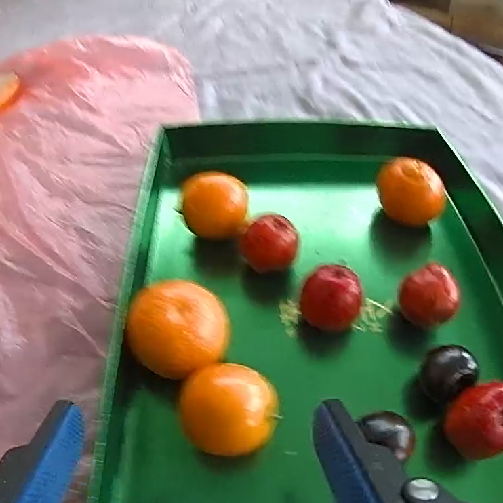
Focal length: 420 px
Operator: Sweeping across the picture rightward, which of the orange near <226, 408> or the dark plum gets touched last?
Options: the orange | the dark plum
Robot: the dark plum
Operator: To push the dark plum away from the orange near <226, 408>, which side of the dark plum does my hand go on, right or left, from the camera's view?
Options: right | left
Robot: left
